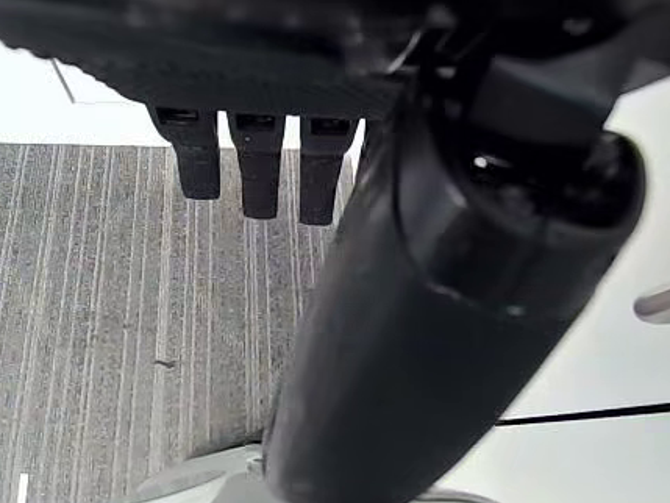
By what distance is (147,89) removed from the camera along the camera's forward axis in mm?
74

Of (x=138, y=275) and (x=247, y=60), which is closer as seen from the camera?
(x=247, y=60)

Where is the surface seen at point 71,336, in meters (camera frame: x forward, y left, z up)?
(0.632, 0.357, -0.114)

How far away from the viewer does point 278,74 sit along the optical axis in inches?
2.55

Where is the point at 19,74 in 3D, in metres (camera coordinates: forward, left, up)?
(0.592, 0.413, 0.232)

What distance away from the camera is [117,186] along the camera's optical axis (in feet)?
2.358

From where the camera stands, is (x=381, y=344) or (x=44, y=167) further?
(x=44, y=167)

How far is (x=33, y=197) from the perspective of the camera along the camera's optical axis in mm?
693

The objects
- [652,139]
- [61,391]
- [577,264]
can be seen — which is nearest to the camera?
[577,264]

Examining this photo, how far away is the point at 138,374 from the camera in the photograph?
2.061 feet

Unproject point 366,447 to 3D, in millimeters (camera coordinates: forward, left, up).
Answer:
(77, -5, -31)

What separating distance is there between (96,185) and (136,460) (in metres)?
0.401

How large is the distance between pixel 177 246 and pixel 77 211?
160 mm

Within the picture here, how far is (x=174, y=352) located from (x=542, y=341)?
645mm

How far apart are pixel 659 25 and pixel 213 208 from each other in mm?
713

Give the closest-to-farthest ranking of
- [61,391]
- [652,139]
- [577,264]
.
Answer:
1. [577,264]
2. [652,139]
3. [61,391]

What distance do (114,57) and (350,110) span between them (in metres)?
0.036

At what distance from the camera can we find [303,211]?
146mm

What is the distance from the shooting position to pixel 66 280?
658 mm

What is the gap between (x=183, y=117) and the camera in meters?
0.103

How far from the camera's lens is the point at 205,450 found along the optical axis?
0.608 meters

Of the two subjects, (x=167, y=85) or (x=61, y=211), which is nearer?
(x=167, y=85)

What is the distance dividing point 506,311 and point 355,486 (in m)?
0.044
